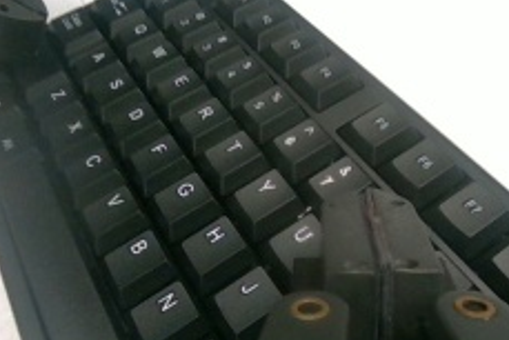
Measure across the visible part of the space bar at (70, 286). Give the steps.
Actual span ≈ 1.6 cm
Opposite edges: (34, 299), (91, 279)
Apparent span = √((91 − 34)² + (299 − 279)²) = 60 px
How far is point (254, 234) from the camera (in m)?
0.13
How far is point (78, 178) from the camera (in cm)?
14.6
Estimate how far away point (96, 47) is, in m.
0.18
